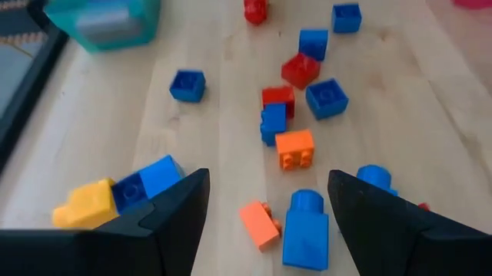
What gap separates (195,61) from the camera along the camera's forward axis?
33.5 cm

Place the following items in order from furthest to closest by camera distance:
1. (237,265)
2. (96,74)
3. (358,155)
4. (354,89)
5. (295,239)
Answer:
1. (96,74)
2. (354,89)
3. (358,155)
4. (237,265)
5. (295,239)

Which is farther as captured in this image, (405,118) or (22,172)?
(22,172)

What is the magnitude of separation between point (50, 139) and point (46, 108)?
57 millimetres

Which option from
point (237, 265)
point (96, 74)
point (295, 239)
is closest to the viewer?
point (295, 239)

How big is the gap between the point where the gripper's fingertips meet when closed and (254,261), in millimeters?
125

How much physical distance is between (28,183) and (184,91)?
0.653 feet

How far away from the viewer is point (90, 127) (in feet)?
0.985

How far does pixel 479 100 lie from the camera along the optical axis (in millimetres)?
251

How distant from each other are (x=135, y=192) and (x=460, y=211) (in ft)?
0.915

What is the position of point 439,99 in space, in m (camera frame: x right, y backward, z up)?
(0.200, -0.257, 0.042)

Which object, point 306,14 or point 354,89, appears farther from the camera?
point 306,14

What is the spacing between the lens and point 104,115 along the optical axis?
0.308m

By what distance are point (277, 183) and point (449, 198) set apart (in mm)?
145

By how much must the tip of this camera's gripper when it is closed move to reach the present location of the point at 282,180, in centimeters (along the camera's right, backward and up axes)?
(2.3, -12.7, -1.9)

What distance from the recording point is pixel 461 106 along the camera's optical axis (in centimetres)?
25.1

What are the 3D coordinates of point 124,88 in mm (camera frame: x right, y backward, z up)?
(-162, -327, 69)

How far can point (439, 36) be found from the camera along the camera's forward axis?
30.2 centimetres

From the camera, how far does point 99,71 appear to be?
0.351 meters

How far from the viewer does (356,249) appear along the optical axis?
85 mm

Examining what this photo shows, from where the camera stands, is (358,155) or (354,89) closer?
(358,155)

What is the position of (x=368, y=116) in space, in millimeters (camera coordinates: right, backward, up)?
(126, -259, 26)

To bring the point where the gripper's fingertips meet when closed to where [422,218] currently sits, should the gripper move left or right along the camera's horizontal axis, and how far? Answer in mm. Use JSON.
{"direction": "right", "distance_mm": 35}

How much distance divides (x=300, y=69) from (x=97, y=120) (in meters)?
0.250

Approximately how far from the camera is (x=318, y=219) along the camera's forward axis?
185 mm

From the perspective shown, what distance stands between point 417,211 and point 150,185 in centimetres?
20.1

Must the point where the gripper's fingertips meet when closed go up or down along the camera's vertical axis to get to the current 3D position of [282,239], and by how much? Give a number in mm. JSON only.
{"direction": "down", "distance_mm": 64}
